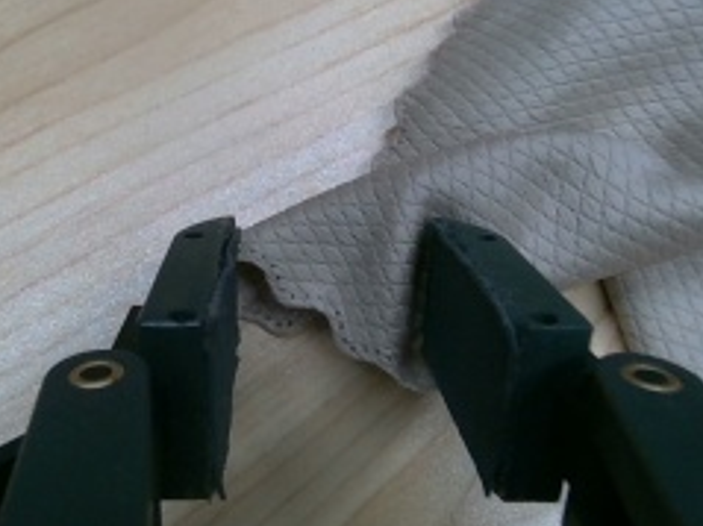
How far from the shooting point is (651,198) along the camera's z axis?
0.337 ft

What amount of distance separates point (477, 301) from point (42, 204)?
83mm

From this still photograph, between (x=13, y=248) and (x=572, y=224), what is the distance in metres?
0.096

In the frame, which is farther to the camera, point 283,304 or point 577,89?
point 577,89

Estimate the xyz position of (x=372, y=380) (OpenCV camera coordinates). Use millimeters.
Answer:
(3, 20, 109)

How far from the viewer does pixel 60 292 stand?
0.109 metres

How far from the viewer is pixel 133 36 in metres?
0.131

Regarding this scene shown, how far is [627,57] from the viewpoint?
0.118 metres

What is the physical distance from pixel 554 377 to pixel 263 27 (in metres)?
0.099

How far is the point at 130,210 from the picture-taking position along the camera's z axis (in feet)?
0.383

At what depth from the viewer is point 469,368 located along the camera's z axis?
3.25 inches

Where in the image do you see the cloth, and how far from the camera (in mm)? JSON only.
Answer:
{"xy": [663, 104], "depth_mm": 115}

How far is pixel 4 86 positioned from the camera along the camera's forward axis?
12.2cm

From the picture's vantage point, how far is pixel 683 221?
0.103m

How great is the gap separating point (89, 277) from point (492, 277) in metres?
0.071

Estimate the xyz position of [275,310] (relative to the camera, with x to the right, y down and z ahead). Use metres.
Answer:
(-0.012, 0.007, 0.100)

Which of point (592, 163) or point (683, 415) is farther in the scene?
point (592, 163)

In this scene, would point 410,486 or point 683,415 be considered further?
point 410,486
